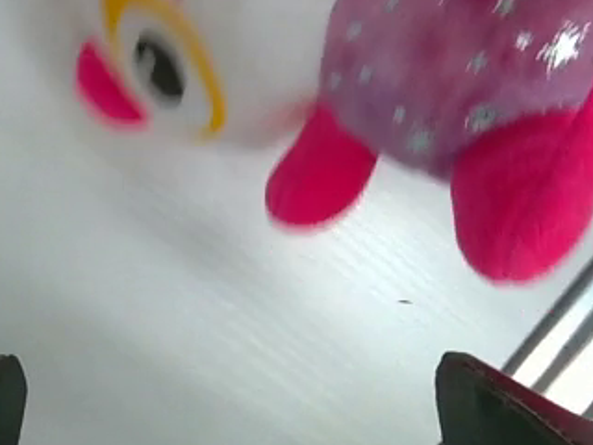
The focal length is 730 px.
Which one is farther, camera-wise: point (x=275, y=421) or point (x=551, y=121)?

point (x=275, y=421)

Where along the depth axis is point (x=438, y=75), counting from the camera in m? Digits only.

0.190

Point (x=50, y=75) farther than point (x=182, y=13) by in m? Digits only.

0.084

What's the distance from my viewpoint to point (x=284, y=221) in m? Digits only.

0.221

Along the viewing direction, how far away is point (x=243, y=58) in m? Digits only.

0.204

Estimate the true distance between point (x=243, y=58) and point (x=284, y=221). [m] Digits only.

0.049

